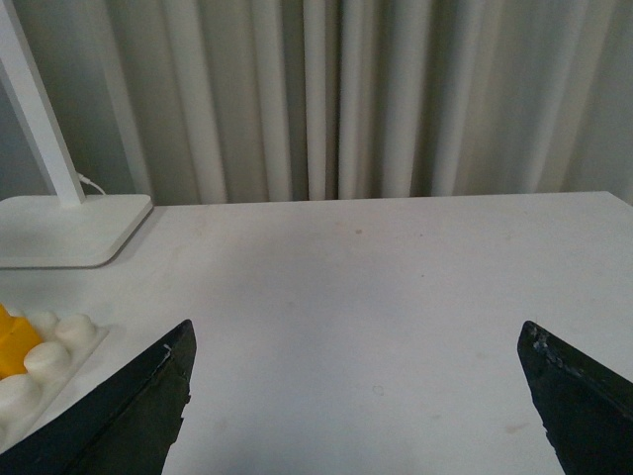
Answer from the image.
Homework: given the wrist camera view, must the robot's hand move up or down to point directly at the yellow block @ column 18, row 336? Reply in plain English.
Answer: Move the hand down.
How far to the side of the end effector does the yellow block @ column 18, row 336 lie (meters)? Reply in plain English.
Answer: It's 0.236 m left.
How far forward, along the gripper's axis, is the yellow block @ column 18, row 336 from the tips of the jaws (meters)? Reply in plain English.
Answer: 0.144 m forward.
